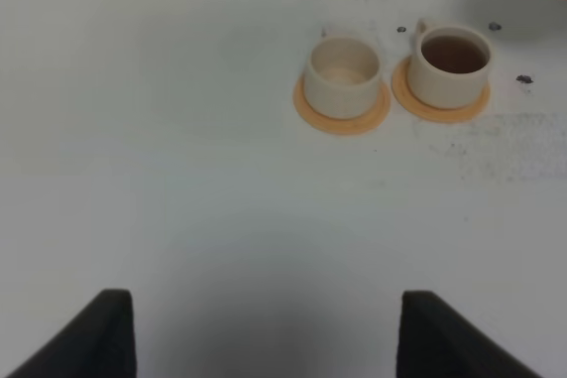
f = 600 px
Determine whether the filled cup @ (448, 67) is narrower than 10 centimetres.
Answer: Yep.
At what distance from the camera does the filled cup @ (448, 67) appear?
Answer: About 454 millimetres.
